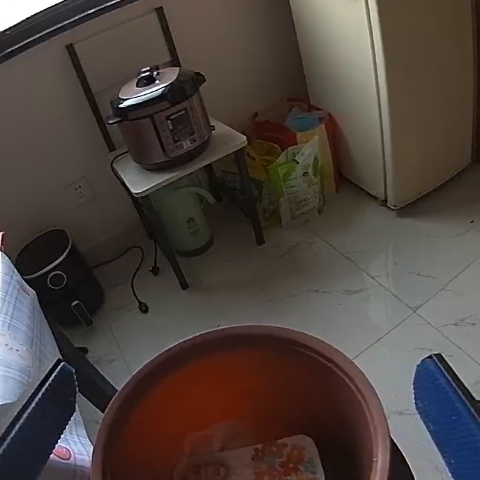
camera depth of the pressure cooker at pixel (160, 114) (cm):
112.9
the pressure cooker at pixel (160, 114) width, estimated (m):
0.287
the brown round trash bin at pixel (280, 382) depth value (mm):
419
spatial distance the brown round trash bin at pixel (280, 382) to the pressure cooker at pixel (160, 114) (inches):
35.3
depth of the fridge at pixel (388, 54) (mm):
1121
